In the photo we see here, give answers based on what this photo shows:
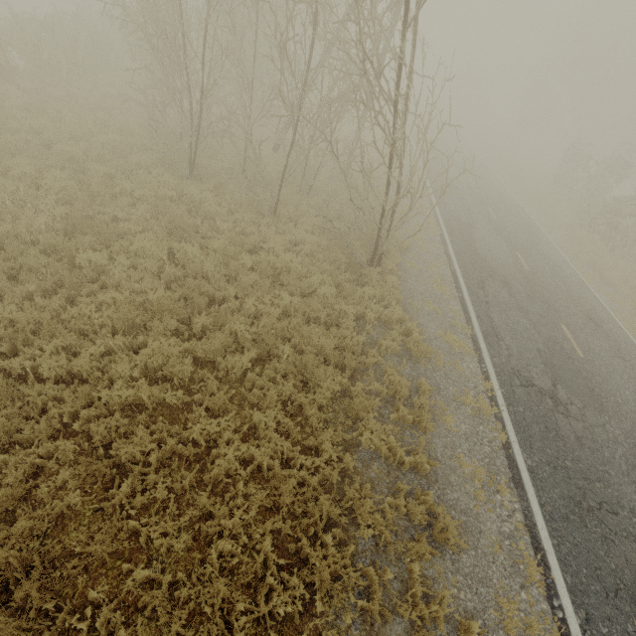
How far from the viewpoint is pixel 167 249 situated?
867 cm

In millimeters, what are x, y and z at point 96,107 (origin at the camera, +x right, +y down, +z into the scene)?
(-8626, -8200, 12406)

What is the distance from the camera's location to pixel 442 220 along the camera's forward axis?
1546 cm

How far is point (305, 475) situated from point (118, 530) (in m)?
2.83

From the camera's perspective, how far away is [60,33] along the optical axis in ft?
61.8

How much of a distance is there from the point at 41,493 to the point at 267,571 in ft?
11.4

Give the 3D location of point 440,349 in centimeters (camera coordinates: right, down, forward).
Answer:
(345, 88, 895)

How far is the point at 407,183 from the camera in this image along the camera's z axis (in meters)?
9.15

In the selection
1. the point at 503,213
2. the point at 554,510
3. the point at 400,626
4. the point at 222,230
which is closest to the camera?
the point at 400,626

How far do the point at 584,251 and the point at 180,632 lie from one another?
22.7 meters

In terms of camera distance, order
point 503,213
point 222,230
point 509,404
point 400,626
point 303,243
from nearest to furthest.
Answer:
point 400,626, point 509,404, point 222,230, point 303,243, point 503,213

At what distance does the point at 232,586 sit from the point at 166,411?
9.64ft

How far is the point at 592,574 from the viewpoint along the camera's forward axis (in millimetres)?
5543

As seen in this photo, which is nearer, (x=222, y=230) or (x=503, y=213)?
(x=222, y=230)

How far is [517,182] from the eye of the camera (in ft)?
86.1

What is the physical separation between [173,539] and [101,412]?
2364 millimetres

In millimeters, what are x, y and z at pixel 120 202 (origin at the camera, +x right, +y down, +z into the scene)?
(-5951, -3493, 9594)

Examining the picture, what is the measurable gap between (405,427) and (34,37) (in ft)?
72.0

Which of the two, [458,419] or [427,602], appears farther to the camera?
[458,419]

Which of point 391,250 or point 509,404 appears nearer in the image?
point 509,404

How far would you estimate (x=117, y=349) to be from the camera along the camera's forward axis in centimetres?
618

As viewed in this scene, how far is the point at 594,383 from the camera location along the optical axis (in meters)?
9.37

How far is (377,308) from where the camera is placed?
353 inches
